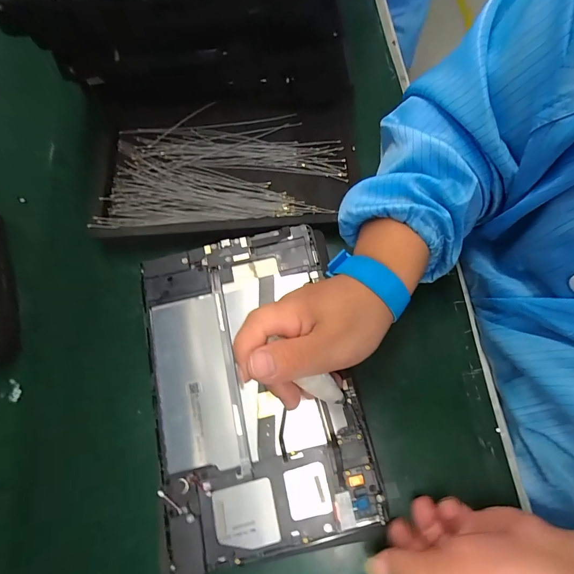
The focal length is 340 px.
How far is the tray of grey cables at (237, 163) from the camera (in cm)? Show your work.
Opposite edges: (103, 173), (353, 160)
True size ≈ 24.1 cm
Size in the image = √((353 − 103)² + (173 − 160)²) = 250 px
Depth = focal length × true size ÷ size in the image = 340 × 24.1 ÷ 250 = 32.8 cm
